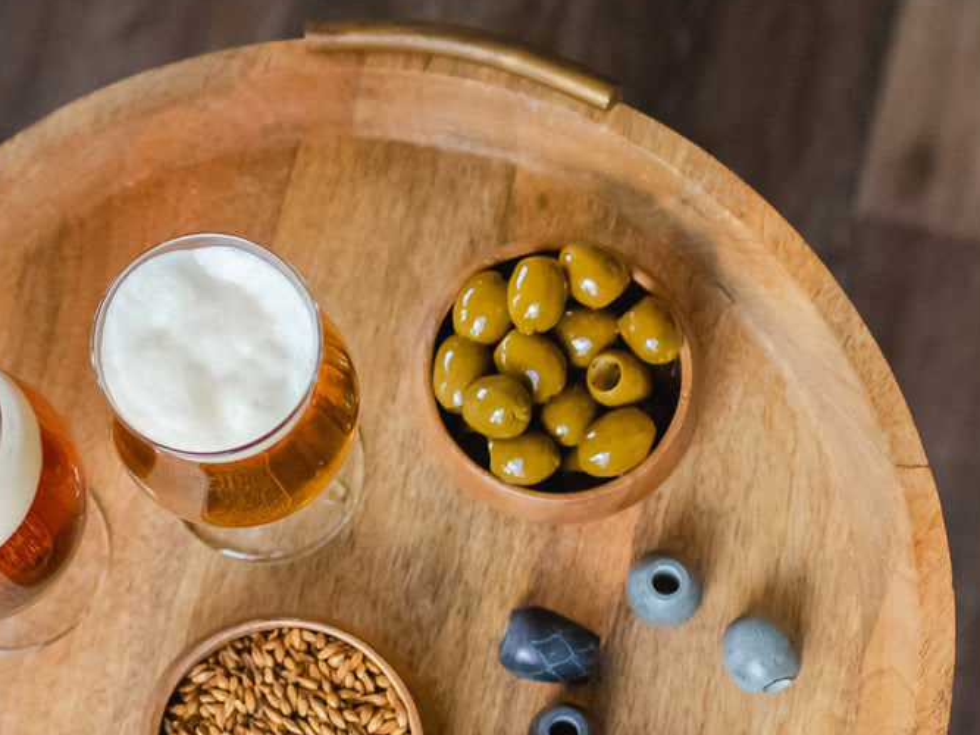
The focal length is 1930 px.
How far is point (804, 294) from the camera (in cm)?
66.3
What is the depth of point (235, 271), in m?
0.602
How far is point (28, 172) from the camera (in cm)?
69.3
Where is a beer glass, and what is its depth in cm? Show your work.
Position in the image: (229, 394)
Edge pixels: (157, 246), (307, 550)
Span in pixels = √((307 - 157)² + (550 - 246)²) = 339 px
Physical span ≈ 10.5 cm
Depth = focal length × physical span / span in pixels = 1930 × 10.5 / 339 = 59.8 cm
